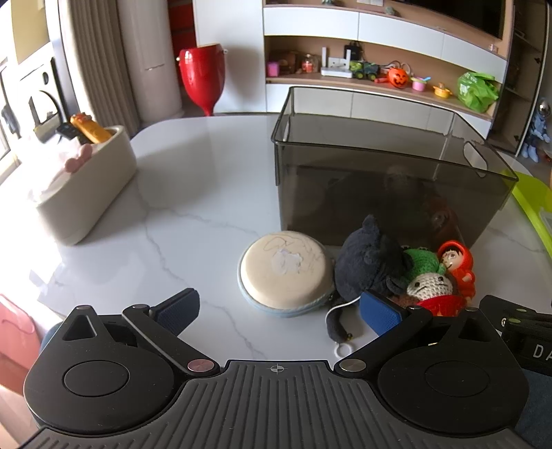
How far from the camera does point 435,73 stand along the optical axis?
52.95 inches

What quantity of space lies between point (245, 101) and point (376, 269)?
5.506ft

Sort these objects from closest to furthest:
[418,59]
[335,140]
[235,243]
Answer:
[235,243] → [335,140] → [418,59]

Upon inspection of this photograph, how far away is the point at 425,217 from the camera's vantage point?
0.25 m

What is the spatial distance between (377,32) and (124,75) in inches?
64.94

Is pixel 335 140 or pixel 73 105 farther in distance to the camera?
pixel 73 105

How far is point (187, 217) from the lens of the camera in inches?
14.02

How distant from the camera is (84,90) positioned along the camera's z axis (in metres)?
1.03

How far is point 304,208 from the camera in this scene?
269mm

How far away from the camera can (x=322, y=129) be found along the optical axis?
395 millimetres

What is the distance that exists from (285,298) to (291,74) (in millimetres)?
1708

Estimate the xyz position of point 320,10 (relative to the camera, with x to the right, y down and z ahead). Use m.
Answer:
(0.274, -1.273, 1.094)

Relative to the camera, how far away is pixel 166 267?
0.30m

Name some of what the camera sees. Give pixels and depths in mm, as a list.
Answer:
- marble table (172, 214): 363 mm

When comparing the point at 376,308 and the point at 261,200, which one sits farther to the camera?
the point at 261,200

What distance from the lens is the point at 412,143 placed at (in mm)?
378

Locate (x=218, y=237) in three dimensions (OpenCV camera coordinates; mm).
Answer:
(-71, 11, 326)

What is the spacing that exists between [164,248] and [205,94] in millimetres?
1283
